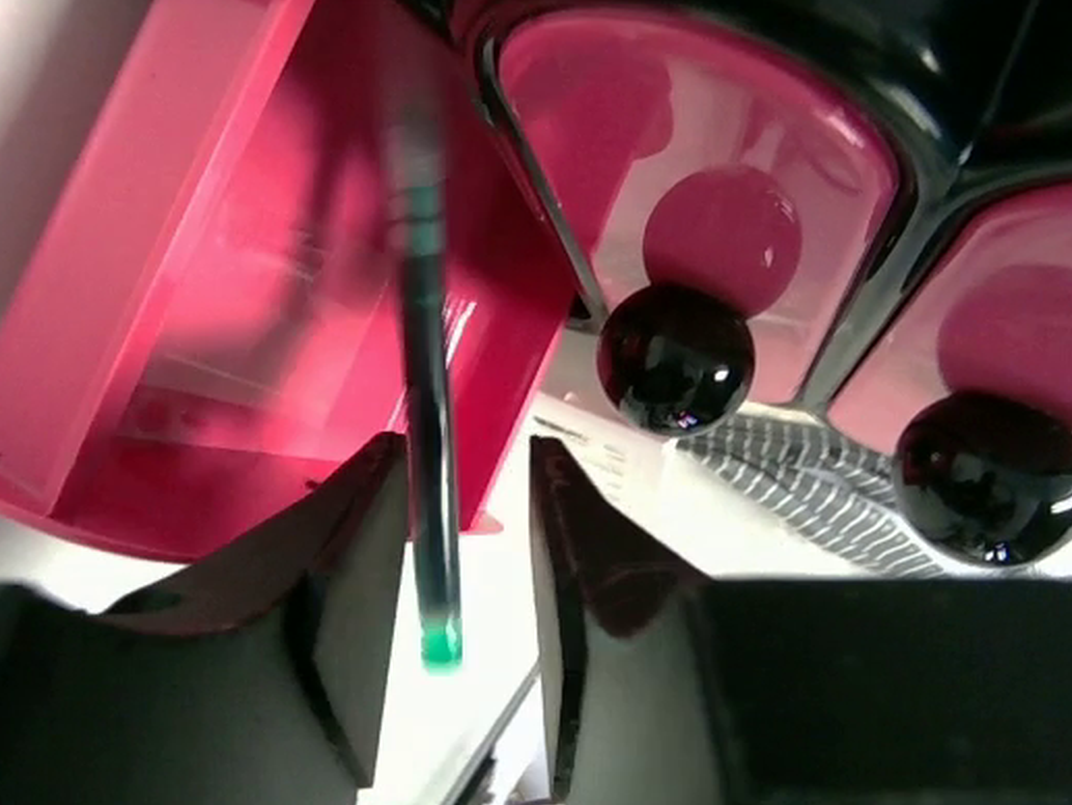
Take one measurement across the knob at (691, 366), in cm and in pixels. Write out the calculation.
True size: about 3.0 cm
Edges: (600, 336), (749, 386)
Size in the image = sqrt((749 - 600)^2 + (386 - 336)^2) = 157 px
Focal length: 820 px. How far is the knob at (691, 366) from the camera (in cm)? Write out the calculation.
Depth = focal length * true size / size in the image = 820 * 3.0 / 157 = 15.7 cm
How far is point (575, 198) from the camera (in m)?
0.126
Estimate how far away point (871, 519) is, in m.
0.336
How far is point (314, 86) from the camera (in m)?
0.152
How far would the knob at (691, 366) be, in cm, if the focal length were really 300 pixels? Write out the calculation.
Depth = focal length * true size / size in the image = 300 * 3.0 / 157 = 5.7 cm
